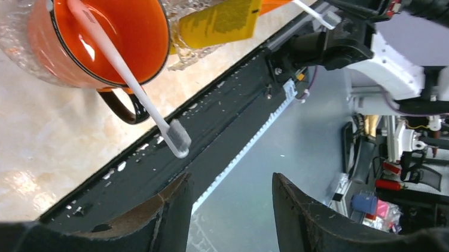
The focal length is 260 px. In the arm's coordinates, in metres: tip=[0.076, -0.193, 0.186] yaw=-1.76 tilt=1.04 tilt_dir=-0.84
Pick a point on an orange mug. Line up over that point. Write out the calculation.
Orange mug: pixel (133, 21)
Spot straight below the gripper: (107, 147)
Offset right in the image ≈ 0.006 m
Offset up in the image ≈ 0.118 m
Image right, in the arm's axes = (cos(yaw), sin(yaw)) = (cos(-1.76), sin(-1.76)) = (-0.188, -0.982)
Image up, in the arm's axes = (-sin(yaw), cos(yaw)) = (0.982, -0.188)
Move = offset right × image right + offset up × image up = 0.006 × (-0.188, -0.982) + 0.118 × (0.982, -0.188) = (0.115, -0.028) m
Goal = tip + move = (0.076, -0.193) + (0.115, -0.028) = (0.191, -0.221) m
Length of the move = √(0.115² + (-0.028)²) = 0.118 m
Lined up before the move (within 0.02 m)? 0.118 ≥ 0.02, so no
